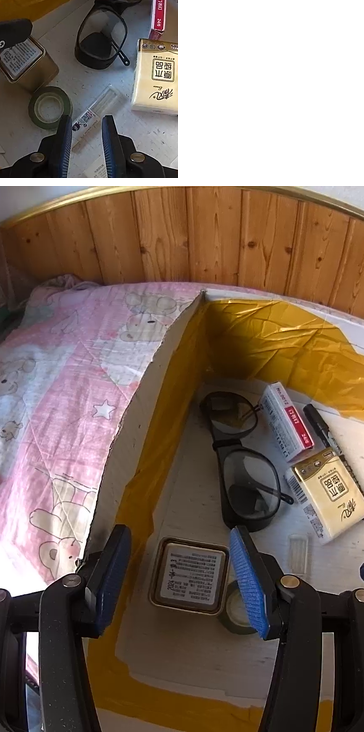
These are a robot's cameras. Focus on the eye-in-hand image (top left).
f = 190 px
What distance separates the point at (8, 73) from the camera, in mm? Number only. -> 172
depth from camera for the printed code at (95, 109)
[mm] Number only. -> 196
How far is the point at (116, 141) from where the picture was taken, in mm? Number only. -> 96
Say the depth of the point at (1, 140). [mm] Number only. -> 206
